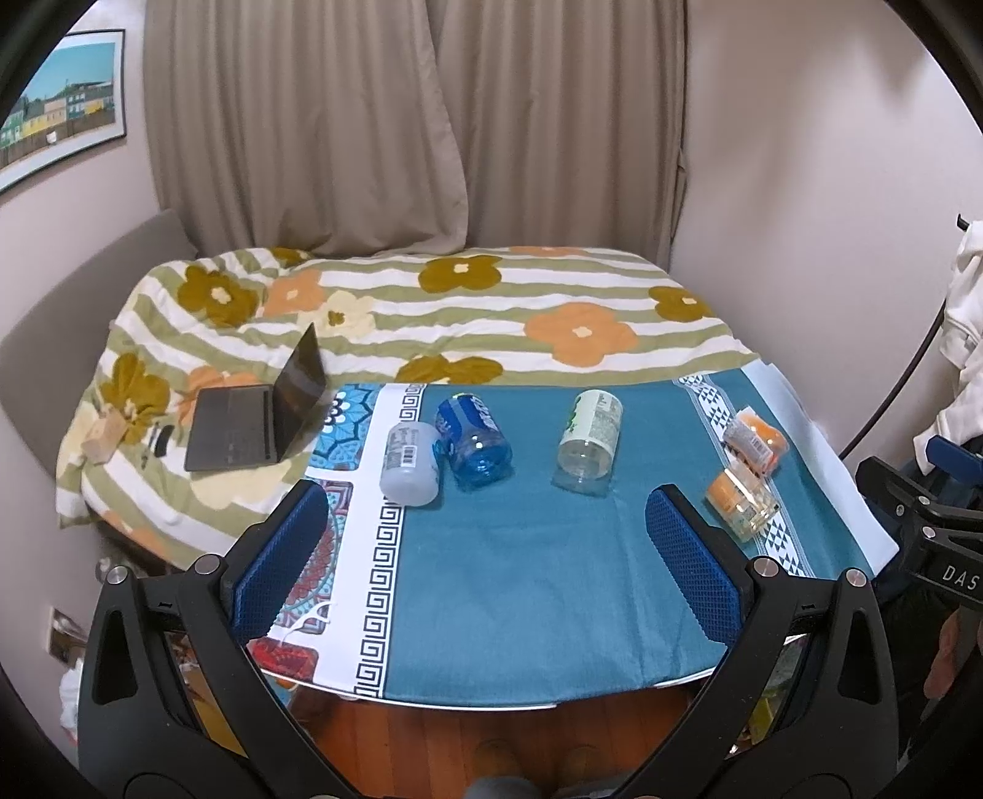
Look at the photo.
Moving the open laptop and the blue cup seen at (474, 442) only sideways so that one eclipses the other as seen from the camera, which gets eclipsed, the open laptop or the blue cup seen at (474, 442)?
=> The open laptop
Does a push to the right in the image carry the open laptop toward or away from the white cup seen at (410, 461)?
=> Toward
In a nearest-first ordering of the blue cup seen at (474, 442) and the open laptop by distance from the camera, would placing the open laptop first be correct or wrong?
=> Wrong
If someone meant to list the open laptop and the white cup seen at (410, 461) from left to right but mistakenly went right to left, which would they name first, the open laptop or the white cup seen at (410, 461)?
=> The white cup
